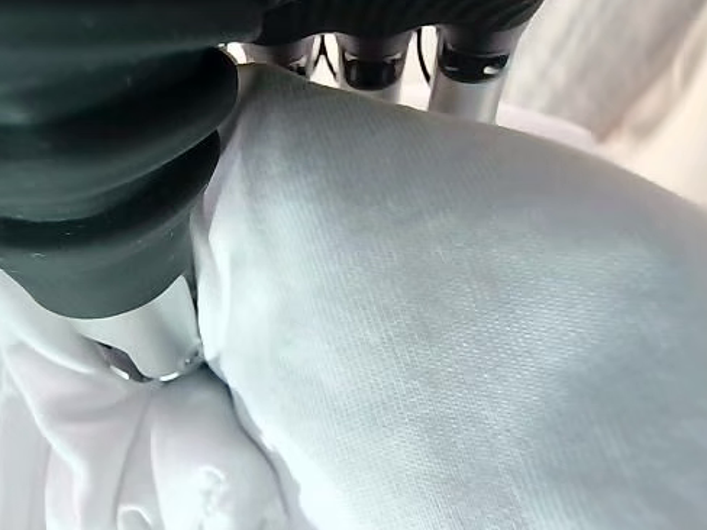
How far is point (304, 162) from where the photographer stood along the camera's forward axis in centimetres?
7.4

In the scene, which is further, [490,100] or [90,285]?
[490,100]

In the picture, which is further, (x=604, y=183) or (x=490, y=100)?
(x=490, y=100)

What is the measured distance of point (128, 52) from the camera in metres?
0.041

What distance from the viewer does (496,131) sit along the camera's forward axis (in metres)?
0.081

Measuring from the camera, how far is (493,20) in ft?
0.285

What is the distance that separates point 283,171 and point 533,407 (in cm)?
5.2

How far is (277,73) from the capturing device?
0.264ft

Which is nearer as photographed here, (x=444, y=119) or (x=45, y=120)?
(x=45, y=120)

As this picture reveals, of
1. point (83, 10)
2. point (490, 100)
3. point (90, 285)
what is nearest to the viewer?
point (83, 10)

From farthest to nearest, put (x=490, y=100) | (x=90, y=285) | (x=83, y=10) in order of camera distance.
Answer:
(x=490, y=100), (x=90, y=285), (x=83, y=10)

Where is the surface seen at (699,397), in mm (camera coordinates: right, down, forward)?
(49, 19, 72)

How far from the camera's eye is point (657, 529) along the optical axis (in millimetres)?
67

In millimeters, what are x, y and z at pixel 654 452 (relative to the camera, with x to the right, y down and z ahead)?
(43, 27, 70)

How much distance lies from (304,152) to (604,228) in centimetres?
4.7

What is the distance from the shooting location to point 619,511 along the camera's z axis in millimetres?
68

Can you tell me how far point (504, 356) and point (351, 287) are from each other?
2.5 cm

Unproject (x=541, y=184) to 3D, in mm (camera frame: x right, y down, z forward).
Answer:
(29, -12, 77)

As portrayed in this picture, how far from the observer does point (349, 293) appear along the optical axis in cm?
6.8

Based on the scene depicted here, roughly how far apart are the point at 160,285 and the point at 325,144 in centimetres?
3.6

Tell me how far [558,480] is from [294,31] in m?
0.079

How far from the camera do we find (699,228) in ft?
0.254

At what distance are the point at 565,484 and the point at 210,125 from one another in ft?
0.228
